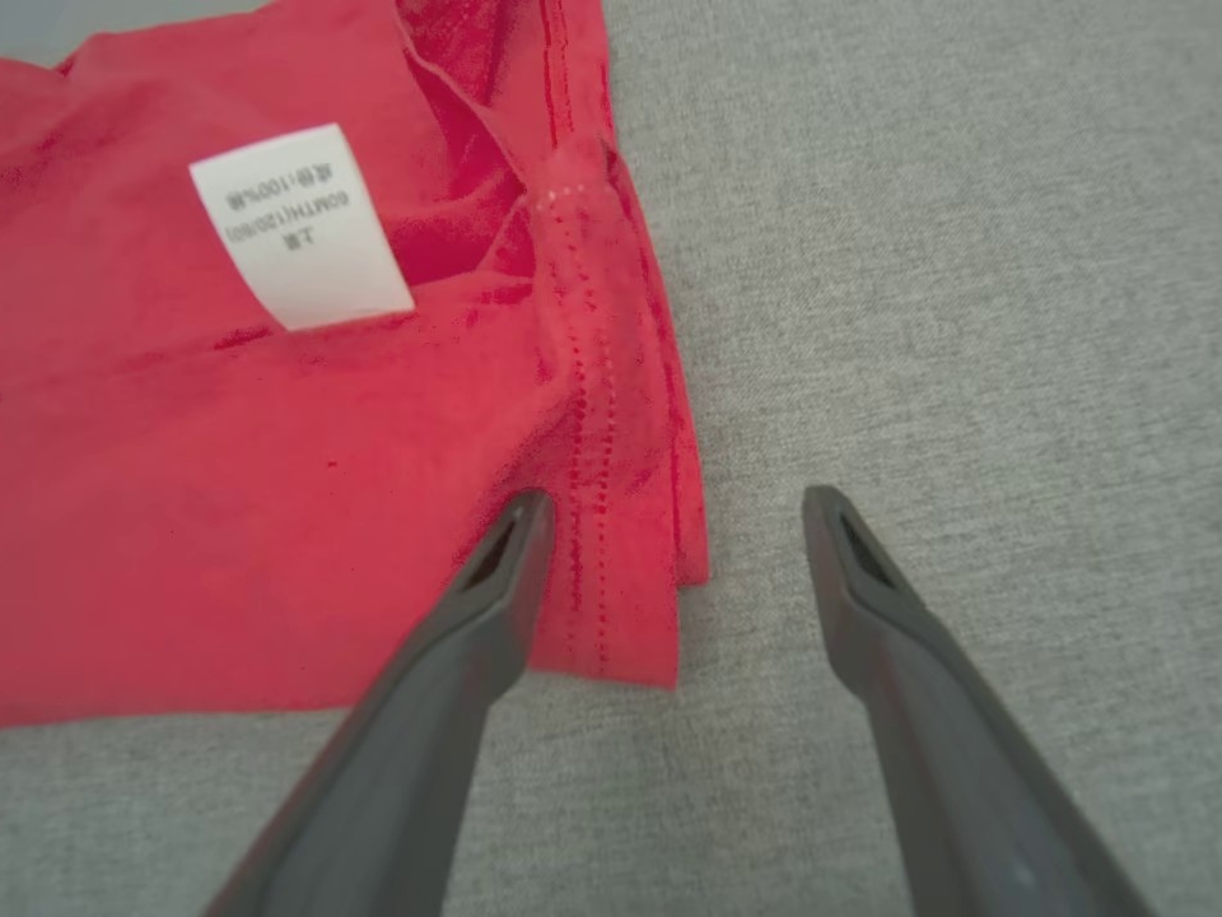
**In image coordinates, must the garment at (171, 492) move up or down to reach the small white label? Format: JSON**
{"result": "up"}

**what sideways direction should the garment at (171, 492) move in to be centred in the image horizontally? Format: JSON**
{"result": "right"}

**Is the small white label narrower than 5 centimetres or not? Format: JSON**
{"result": true}

